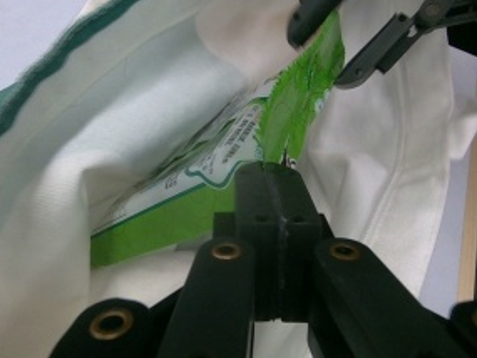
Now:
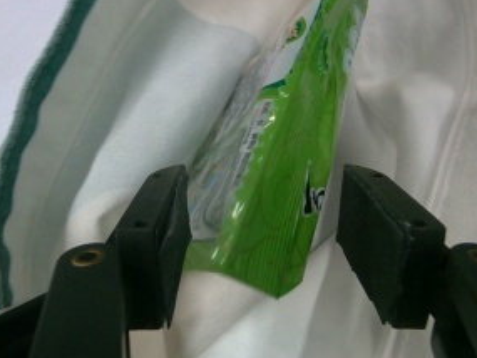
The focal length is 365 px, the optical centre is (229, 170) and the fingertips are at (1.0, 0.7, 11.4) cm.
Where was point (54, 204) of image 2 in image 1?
[40, 144]
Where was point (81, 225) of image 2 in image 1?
[64, 169]
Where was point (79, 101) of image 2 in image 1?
[100, 65]
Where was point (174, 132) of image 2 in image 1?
[168, 123]
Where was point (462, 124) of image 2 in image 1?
[391, 194]
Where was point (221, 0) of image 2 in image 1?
[227, 42]
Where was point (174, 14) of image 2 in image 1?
[190, 36]
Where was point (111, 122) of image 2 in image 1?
[114, 97]
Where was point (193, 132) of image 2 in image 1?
[182, 131]
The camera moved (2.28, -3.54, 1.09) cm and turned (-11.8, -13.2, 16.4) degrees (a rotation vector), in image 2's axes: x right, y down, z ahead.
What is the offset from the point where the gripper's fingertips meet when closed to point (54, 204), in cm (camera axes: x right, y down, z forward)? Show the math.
Match in image 1: (40, 144)
Lens distortion: small
Corrected for the turn = (40, 144) rotated by (11.8, 13.2, -16.4) degrees = (123, 113)
Parallax in y = 113 − 204 = -91 px
Pixels from centre = 113 − 170 = -57 px
Depth = (focal length × move down − pixels from centre × move ahead) / parallax = (365 × (-3.54) − (-57) × 1.09) / (-91) = (-1292.1 − (-62.13)) / (-91) = -1229.97 / (-91) = 13.5 cm
Right of the camera = (x − centre x) × depth / focal length = (54 − 229) × 13.5 / 365 = -6.5 cm
Down from the camera = (y − centre y) × depth / focal length = (204 − 170) × 13.5 / 365 = 1.3 cm
Offset = (right, down, depth) − fingertips = (-6.5, 1.3, 13.5) − (1.0, 0.7, 11.4) = (-7.5, 0.6, 2.1) cm
If I closed now, would that point be between the fingertips? no
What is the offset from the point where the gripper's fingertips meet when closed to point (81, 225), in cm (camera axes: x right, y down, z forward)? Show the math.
Match in image 1: (64, 169)
Lens distortion: small
Corrected for the turn = (64, 169) rotated by (11.8, 13.2, -16.4) degrees = (151, 129)
Parallax in y = 129 − 225 = -96 px
Pixels from centre = 129 − 170 = -41 px
Depth = (focal length × move down − pixels from centre × move ahead) / parallax = (365 × (-3.54) − (-41) × 1.09) / (-96) = (-1292.1 − (-44.69)) / (-96) = -1247.41 / (-96) = 13.0 cm
Right of the camera = (x − centre x) × depth / focal length = (81 − 229) × 13.0 / 365 = -5.3 cm
Down from the camera = (y − centre y) × depth / focal length = (225 − 170) × 13.0 / 365 = 2.0 cm
Offset = (right, down, depth) − fingertips = (-5.3, 2.0, 13.0) − (1.0, 0.7, 11.4) = (-6.3, 1.3, 1.6) cm
If I closed now, would that point be between the fingertips? no
